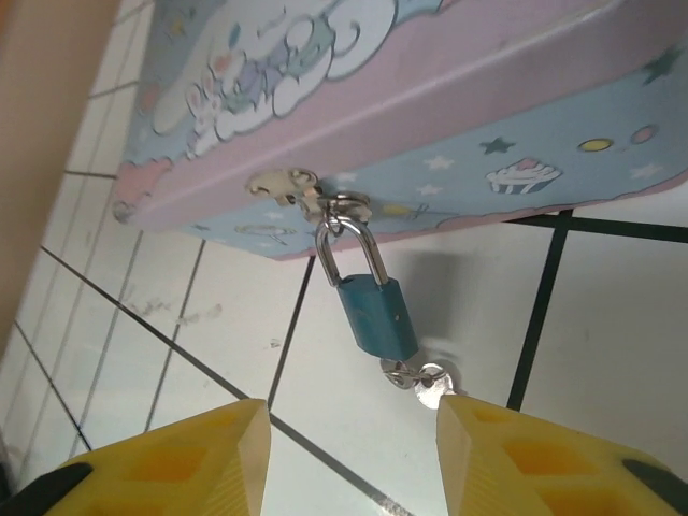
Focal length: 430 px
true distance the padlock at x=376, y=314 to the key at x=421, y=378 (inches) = 1.2
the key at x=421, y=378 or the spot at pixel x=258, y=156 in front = spot at pixel x=258, y=156
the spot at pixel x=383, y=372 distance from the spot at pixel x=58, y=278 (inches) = 17.2
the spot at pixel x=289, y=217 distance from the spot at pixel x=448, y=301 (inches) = 2.4
